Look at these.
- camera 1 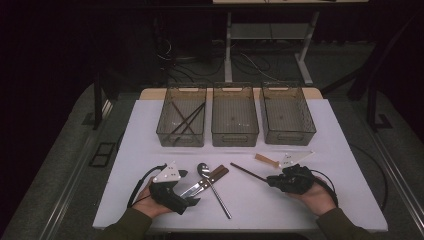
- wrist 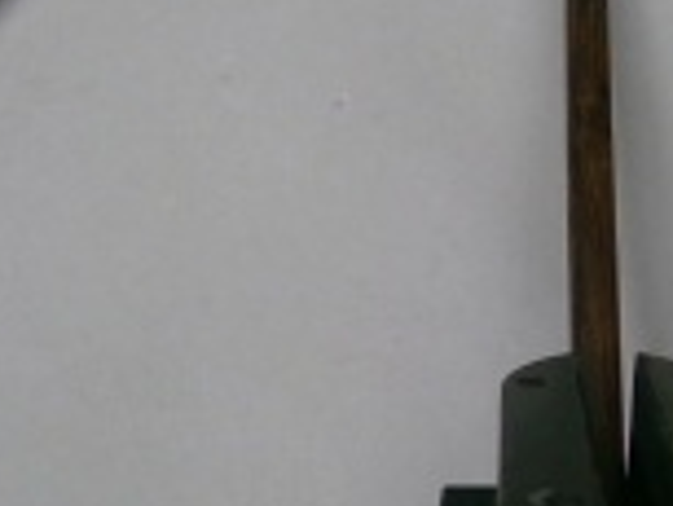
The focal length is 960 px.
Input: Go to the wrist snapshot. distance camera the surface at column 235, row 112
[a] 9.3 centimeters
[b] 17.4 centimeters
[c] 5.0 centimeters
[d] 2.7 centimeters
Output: b
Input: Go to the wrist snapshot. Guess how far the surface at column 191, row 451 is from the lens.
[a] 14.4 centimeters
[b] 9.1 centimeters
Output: a
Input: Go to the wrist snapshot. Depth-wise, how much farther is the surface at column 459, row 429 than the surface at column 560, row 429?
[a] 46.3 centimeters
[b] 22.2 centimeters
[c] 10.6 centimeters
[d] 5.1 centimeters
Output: d
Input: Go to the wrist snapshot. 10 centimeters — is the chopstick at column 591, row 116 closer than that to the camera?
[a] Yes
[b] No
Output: b
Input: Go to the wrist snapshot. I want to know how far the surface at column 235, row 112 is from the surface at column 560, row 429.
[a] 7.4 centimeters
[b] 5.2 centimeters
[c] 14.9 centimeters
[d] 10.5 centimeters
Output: d
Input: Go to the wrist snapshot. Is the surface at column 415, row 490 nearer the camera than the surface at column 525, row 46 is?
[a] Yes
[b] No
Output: a
